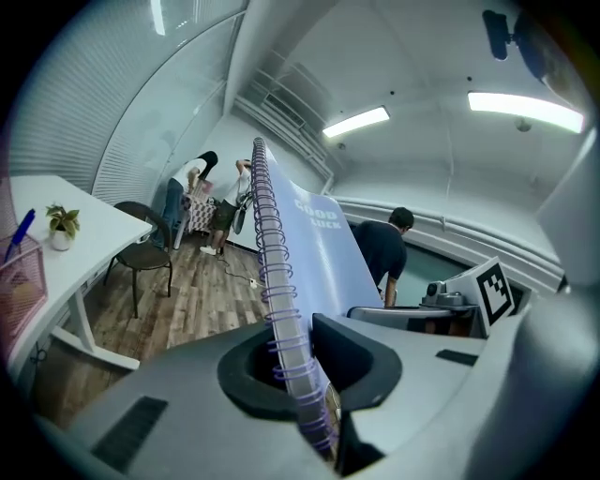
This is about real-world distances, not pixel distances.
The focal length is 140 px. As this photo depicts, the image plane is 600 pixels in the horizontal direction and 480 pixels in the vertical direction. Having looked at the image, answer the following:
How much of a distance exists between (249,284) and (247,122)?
3.180 m

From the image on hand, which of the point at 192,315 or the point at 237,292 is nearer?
the point at 192,315

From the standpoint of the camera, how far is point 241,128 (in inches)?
90.93

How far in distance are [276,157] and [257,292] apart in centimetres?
281.2

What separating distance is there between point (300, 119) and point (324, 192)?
5.560 feet

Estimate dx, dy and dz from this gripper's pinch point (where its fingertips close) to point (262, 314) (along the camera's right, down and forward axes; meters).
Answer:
(-0.459, 0.752, 1.345)

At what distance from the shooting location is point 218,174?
93.86 inches

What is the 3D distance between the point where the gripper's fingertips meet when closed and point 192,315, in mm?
1331

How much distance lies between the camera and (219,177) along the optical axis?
2411 millimetres

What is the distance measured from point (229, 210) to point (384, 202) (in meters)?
2.425

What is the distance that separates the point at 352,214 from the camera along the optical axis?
2902mm

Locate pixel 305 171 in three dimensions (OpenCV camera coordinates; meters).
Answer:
(0.071, -1.821, 3.356)

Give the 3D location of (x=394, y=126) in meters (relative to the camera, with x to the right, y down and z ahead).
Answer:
(1.475, -1.881, 1.646)

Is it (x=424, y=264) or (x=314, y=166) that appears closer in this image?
(x=424, y=264)

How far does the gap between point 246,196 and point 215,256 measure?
1.107 m

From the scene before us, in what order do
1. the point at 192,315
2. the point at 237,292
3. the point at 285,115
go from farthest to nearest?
the point at 285,115
the point at 237,292
the point at 192,315

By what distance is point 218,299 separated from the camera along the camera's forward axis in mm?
1294

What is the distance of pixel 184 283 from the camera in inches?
46.12

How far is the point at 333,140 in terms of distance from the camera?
269.7 centimetres

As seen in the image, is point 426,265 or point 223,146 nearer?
point 426,265

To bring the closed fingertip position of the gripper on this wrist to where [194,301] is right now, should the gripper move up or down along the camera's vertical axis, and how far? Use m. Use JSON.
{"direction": "down", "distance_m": 0.487}

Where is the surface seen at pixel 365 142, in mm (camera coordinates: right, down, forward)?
(1245, -1987, 2332)

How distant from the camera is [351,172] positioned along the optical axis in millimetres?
3160

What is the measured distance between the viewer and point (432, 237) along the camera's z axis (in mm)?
1620

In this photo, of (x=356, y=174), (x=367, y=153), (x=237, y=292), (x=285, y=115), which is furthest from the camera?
(x=356, y=174)

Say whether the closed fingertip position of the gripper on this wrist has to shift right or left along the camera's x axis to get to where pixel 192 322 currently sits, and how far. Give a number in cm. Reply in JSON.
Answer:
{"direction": "left", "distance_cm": 86.4}

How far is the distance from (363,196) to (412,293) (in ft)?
6.644
